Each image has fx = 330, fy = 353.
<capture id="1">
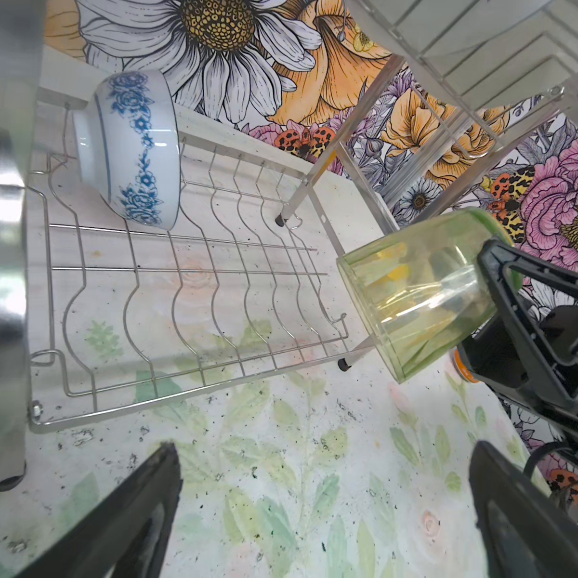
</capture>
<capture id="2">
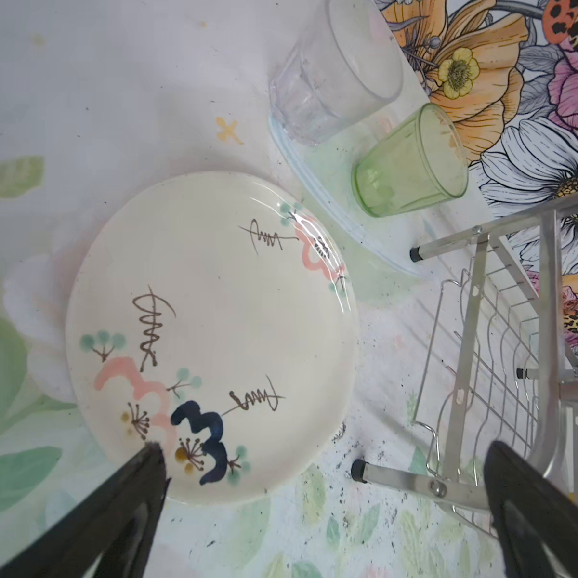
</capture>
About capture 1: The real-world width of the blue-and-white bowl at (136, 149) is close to 68 mm.
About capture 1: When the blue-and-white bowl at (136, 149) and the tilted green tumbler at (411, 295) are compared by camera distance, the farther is the blue-and-white bowl.
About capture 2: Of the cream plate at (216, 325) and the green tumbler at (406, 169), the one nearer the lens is the cream plate.
